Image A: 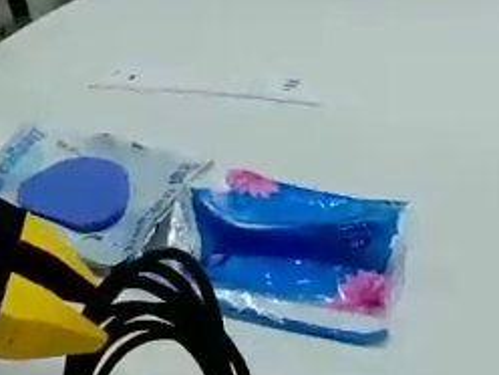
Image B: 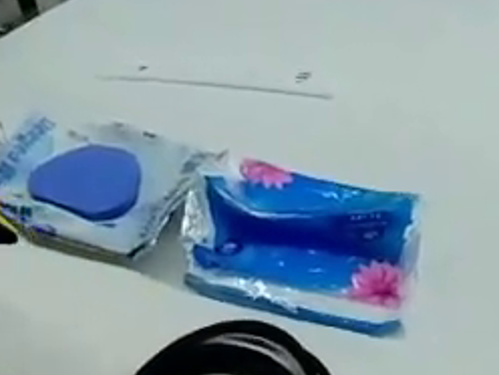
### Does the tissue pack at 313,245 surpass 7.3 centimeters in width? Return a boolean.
True

